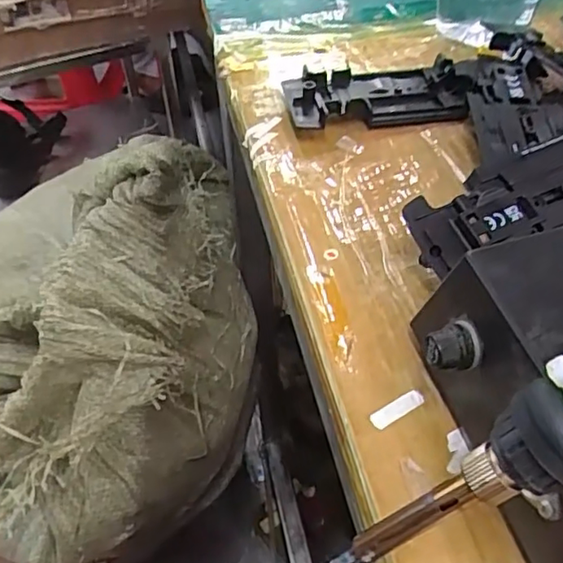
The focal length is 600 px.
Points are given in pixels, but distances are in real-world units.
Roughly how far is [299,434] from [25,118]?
3.282 ft

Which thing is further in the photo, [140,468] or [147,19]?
[147,19]

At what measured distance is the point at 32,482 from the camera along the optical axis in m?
0.399

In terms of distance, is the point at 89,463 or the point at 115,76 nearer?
the point at 89,463

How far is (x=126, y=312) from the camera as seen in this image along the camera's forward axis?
0.441 metres

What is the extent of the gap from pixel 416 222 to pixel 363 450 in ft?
0.301

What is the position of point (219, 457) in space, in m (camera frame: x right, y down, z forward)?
(-0.056, 0.159, 0.543)

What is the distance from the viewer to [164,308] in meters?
0.451

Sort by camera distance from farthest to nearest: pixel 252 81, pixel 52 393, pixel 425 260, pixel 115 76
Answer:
pixel 115 76
pixel 52 393
pixel 252 81
pixel 425 260

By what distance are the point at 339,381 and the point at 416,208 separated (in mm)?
76

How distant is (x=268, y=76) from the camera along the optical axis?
0.351m

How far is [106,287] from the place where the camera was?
1.461ft

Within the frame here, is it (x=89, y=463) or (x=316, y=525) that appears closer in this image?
(x=89, y=463)

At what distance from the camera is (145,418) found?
1.595 ft

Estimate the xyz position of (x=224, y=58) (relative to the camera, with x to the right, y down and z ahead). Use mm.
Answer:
(-35, -137, 370)

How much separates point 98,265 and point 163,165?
0.356 ft

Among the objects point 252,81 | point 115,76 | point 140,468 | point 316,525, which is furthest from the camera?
point 115,76

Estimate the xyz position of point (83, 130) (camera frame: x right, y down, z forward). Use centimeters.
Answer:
(-45.2, -34.4, 137.2)

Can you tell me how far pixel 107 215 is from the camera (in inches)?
19.04

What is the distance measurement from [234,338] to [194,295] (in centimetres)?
7.0

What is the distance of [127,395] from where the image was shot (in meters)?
0.430

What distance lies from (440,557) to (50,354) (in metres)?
0.305

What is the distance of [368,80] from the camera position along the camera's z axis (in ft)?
1.072
